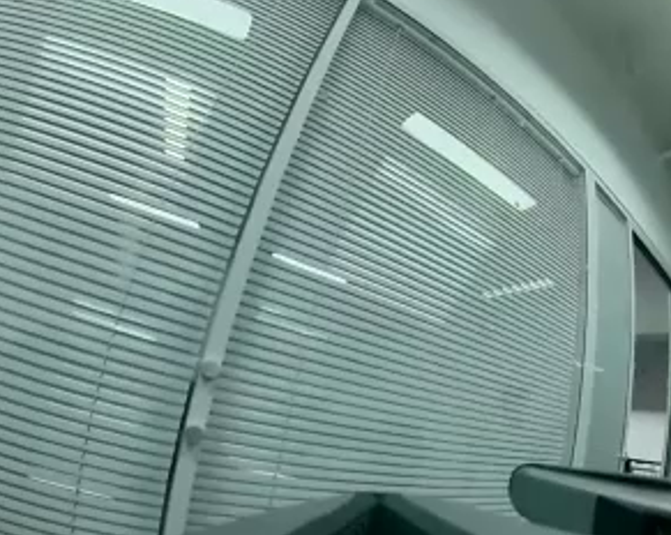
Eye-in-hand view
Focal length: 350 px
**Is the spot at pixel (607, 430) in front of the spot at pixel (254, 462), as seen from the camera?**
Nope

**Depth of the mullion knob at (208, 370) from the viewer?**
20.0 inches

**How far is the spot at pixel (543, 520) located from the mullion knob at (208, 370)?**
19.4 inches

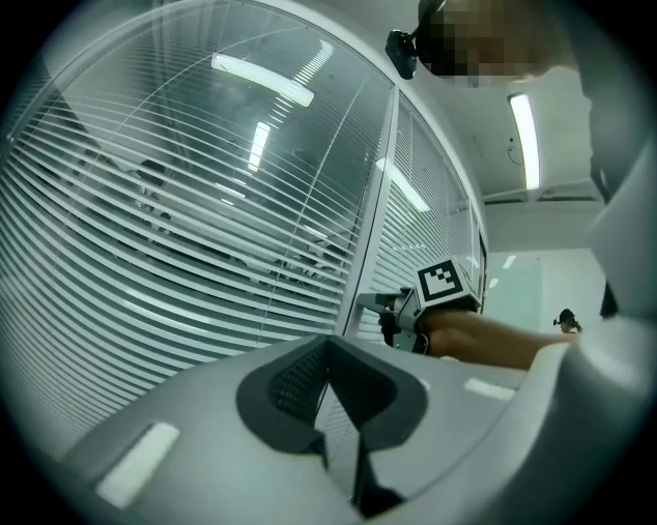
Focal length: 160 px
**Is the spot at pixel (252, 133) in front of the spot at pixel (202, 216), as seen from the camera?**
Nope

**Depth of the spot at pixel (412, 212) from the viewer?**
18.2 inches

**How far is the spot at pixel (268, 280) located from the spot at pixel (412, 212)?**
18.6 inches

